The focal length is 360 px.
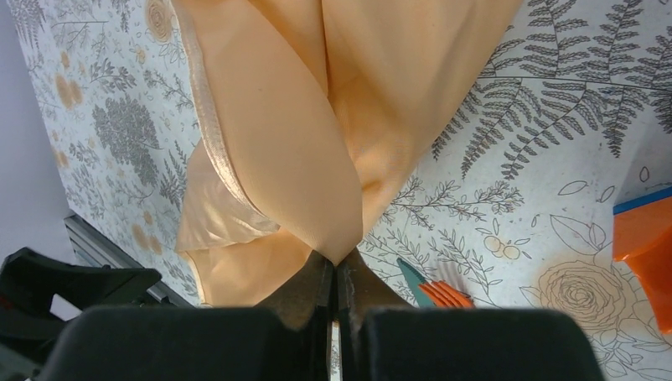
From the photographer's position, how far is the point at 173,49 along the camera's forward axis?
31.4cm

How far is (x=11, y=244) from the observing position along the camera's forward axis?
0.640 meters

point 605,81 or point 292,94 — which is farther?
point 605,81

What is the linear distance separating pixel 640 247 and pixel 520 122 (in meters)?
0.073

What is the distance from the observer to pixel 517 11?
15.6 cm

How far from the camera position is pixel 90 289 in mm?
351

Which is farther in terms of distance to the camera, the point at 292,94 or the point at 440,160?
the point at 440,160

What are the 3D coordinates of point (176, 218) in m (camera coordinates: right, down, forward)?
(-0.180, 0.032, 0.409)

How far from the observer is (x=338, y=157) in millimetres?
124

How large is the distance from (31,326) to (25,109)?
1.634ft

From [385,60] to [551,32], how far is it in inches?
2.86

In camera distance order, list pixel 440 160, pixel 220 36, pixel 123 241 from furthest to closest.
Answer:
pixel 123 241 > pixel 440 160 > pixel 220 36

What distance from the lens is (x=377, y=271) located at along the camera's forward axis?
0.254 meters

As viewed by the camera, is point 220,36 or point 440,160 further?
point 440,160

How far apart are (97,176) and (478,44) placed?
54.3cm

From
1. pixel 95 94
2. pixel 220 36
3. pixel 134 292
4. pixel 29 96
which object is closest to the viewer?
pixel 220 36

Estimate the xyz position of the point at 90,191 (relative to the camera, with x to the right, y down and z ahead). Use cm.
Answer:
(-38.0, 0.2, 55.8)

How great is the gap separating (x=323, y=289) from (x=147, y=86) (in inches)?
13.76

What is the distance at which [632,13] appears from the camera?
0.445 ft

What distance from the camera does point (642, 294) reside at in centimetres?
16.2

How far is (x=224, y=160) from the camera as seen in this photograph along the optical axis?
0.121 m

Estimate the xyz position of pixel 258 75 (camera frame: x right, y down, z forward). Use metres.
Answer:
(-0.025, -0.037, 0.117)

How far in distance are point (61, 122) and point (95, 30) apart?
0.221 metres
